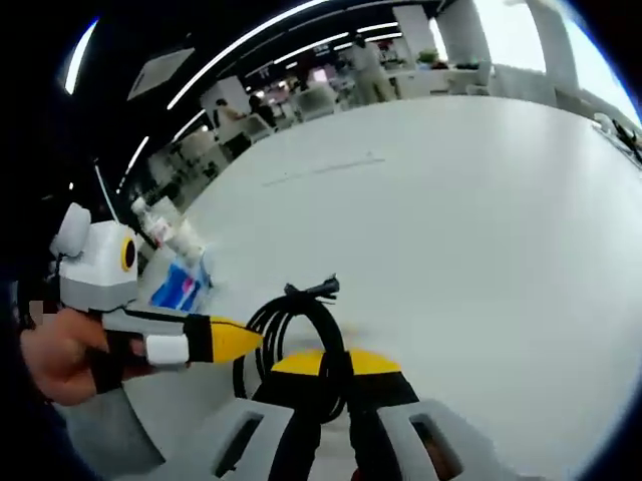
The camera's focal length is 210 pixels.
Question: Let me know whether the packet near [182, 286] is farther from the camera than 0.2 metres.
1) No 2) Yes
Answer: 2) Yes

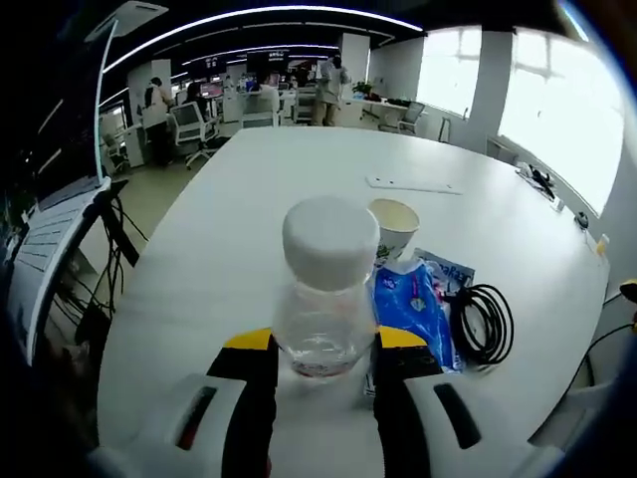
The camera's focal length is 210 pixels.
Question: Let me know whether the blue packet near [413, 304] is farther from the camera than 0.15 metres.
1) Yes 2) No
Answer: 1) Yes

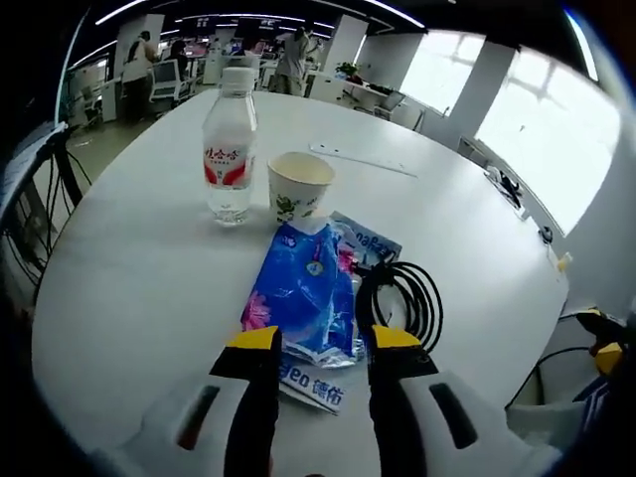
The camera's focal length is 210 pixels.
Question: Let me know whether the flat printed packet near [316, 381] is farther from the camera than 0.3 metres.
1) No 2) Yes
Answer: 1) No

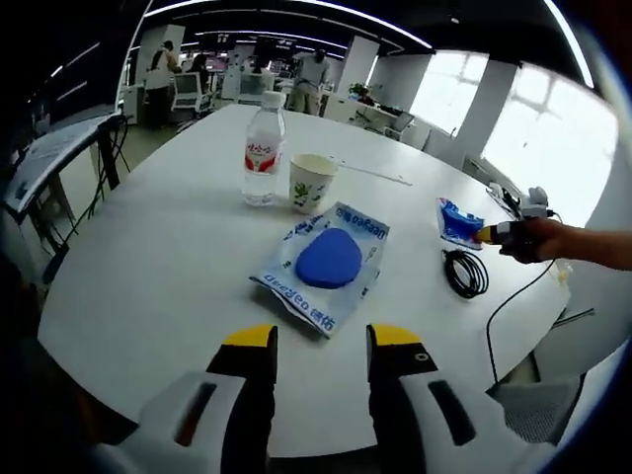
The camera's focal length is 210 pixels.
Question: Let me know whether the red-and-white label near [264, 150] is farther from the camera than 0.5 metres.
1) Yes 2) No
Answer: 2) No

